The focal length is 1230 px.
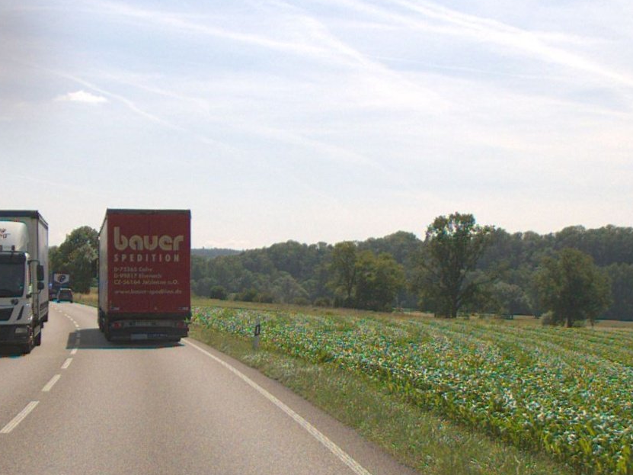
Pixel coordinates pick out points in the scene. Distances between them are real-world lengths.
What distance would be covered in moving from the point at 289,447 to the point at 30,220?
2190 cm

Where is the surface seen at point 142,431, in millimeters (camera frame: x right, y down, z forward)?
(-1964, 2083, 13722)

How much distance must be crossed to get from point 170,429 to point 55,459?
2.73 m

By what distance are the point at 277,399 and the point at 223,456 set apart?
6579 millimetres

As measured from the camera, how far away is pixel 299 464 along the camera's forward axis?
1139 centimetres

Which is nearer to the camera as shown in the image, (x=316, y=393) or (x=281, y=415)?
(x=281, y=415)

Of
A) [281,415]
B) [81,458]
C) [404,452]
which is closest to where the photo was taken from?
[81,458]

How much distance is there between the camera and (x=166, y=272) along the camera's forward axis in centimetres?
3627

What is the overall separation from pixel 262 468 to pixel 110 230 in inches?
1018

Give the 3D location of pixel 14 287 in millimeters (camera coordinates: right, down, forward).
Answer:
(-7764, 1216, 31174)

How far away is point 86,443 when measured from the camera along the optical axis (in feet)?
40.8

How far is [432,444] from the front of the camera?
39.3 ft

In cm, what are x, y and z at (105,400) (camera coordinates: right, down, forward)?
(-307, 226, 1764)

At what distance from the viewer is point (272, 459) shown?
11652 millimetres

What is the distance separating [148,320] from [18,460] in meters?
28.3

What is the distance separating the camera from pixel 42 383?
21.0 meters

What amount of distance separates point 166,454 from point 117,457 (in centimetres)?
59

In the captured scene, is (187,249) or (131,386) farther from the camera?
(187,249)

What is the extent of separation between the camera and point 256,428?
1415 cm

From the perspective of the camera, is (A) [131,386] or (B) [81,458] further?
(A) [131,386]

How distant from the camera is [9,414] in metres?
15.5

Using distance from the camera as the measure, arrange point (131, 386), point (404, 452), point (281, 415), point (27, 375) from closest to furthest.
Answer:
1. point (404, 452)
2. point (281, 415)
3. point (131, 386)
4. point (27, 375)

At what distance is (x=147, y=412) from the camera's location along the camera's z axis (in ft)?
52.4
